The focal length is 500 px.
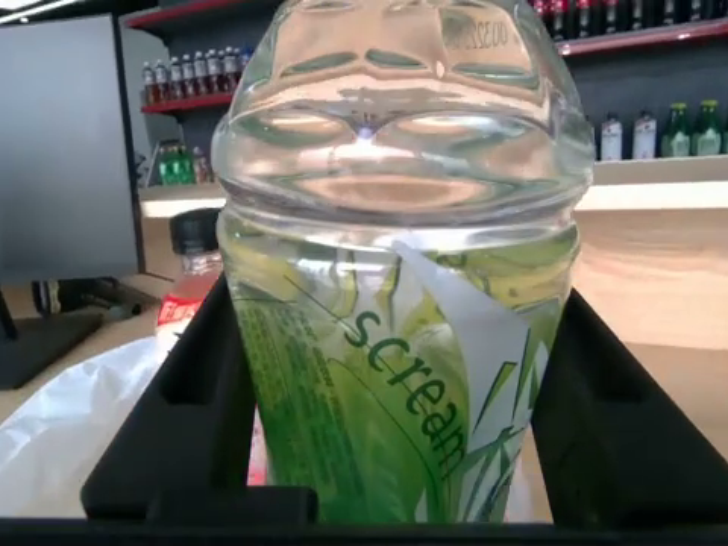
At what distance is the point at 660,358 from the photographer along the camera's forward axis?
0.467 meters

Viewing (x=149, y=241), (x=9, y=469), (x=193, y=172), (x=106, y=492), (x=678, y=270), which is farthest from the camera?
(x=193, y=172)

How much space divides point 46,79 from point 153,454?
582 millimetres

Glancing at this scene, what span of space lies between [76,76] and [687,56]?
5.881 ft

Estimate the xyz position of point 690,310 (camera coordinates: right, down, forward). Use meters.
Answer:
(0.304, 0.035, 0.470)

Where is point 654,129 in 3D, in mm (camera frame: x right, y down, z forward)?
(933, -462, 1620)

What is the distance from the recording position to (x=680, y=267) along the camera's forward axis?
461 mm

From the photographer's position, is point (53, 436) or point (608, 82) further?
point (608, 82)

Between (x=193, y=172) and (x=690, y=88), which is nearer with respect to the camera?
(x=690, y=88)

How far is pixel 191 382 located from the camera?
0.282ft

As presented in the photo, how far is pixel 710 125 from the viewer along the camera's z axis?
152.9 cm

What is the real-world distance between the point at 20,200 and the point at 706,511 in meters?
0.637

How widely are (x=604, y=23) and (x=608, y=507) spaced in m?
1.884

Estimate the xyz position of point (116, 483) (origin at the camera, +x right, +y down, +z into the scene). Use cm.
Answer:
(-3.3, 2.8, 6.5)

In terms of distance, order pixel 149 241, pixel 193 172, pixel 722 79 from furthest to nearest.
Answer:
pixel 193 172
pixel 722 79
pixel 149 241

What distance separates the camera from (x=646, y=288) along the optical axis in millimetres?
479

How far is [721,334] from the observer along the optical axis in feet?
1.528

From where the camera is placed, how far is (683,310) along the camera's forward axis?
1.549 feet

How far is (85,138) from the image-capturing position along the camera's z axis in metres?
0.524

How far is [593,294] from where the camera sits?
0.501 meters

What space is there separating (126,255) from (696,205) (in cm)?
53.3

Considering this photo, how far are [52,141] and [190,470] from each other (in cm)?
57.6
